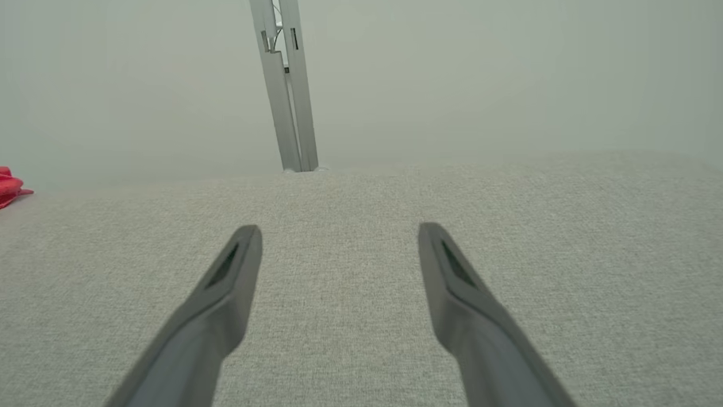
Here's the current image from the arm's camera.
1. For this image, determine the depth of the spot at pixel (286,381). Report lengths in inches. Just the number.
8.7
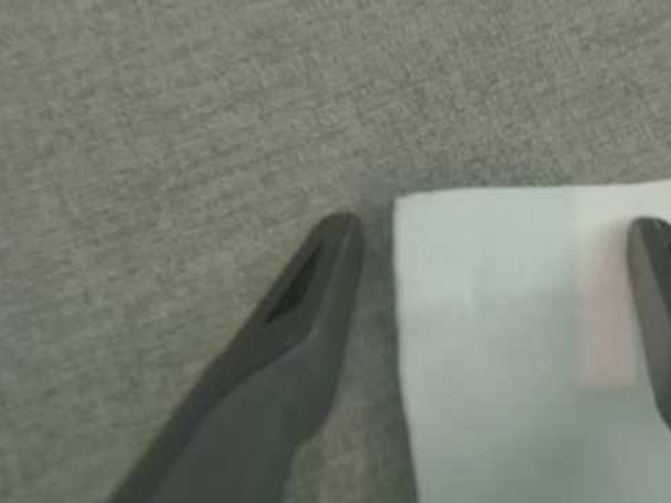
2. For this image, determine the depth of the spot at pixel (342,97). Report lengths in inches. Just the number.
4.3
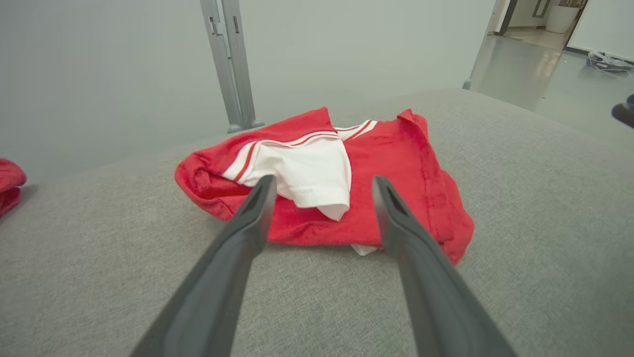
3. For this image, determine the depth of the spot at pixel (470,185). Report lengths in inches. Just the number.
11.0
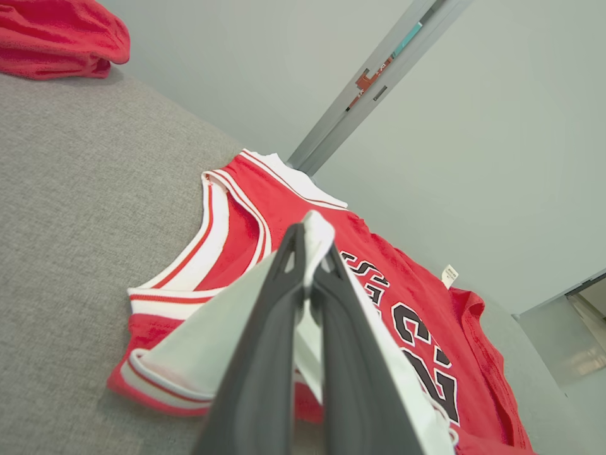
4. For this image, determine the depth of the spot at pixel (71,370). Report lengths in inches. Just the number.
5.4
